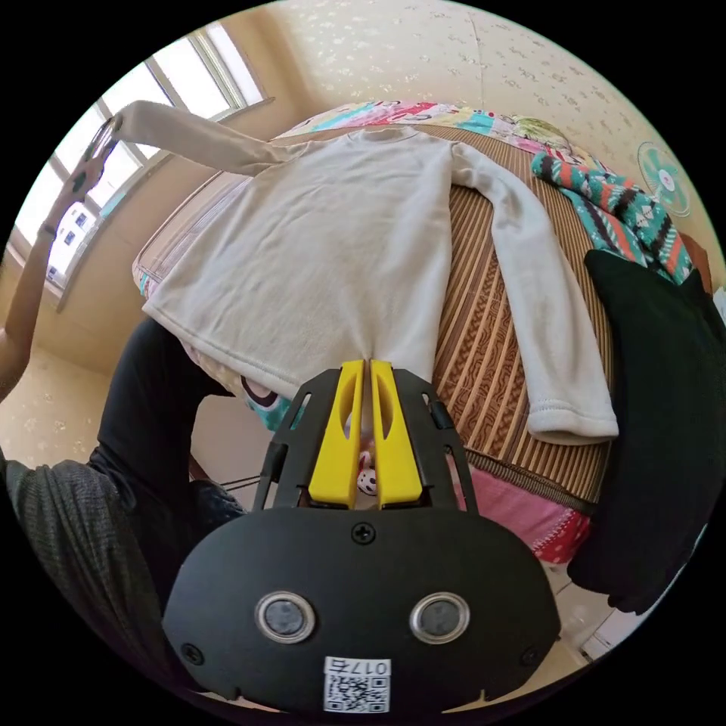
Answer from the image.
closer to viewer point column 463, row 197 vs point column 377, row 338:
point column 377, row 338
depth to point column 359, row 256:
24.4 cm
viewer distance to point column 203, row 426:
117.8 cm
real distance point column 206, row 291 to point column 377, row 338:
28.8 cm
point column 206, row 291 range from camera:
26.8 cm
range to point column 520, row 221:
22.6 cm
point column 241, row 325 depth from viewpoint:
23.5 cm
